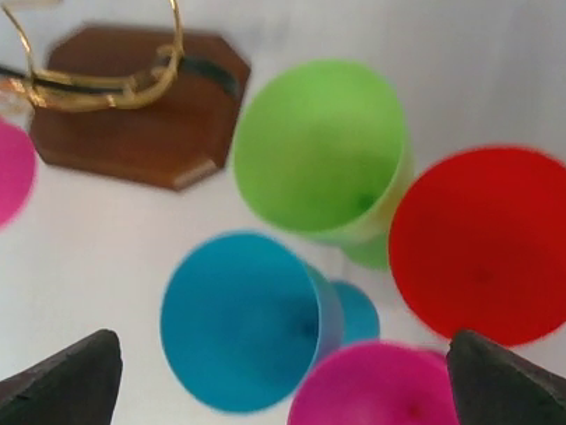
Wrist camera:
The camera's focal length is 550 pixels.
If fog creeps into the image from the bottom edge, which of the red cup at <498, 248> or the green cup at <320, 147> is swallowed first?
the red cup
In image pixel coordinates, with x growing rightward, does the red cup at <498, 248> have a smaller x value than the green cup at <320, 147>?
no
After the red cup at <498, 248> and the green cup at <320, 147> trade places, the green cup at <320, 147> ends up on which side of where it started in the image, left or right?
right
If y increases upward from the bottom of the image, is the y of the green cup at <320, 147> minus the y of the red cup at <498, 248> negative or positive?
positive
